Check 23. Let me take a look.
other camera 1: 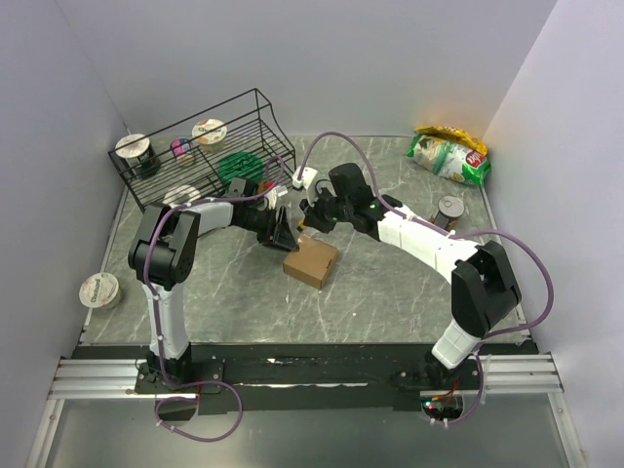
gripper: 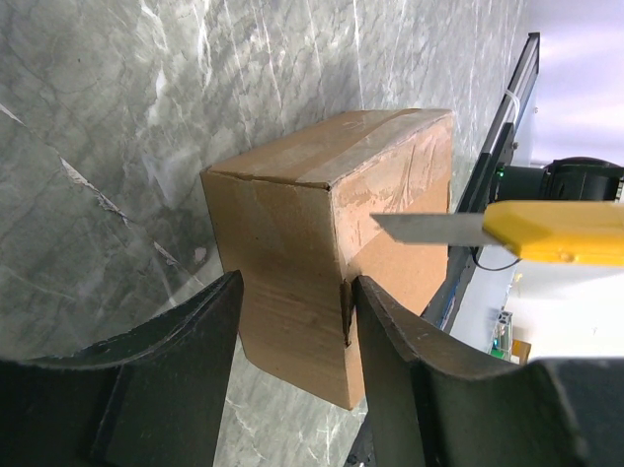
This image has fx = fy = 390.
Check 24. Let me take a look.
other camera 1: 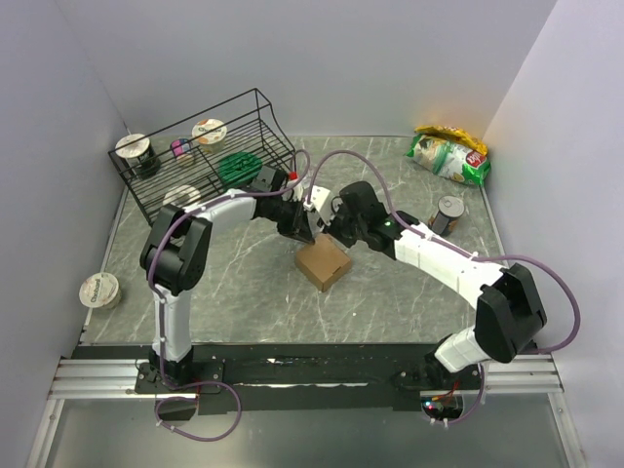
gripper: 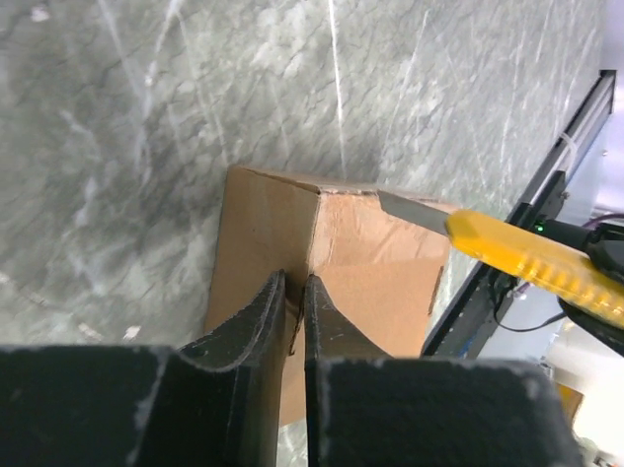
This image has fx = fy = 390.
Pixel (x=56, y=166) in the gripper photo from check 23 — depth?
Roughly 11.0 cm.
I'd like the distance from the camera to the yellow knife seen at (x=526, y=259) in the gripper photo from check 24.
12.0 cm.
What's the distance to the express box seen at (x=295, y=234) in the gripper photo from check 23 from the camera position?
Close to 13.2 cm.
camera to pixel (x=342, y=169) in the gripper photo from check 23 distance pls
12.7 cm or so.
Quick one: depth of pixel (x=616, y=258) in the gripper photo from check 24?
Looks like 11.2 cm.
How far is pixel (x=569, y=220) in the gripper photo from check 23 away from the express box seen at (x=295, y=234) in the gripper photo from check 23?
About 7.8 cm.
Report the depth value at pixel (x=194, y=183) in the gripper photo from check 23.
I'd estimate 14.9 cm.
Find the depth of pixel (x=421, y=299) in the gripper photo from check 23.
Pixel (x=421, y=299) in the gripper photo from check 23 sits about 20.5 cm away.
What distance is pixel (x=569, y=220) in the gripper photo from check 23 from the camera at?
Roughly 8.8 cm.
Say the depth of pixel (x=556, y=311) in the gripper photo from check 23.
Approximately 140.7 cm.
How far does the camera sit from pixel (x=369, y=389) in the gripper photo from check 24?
Close to 3.2 cm.
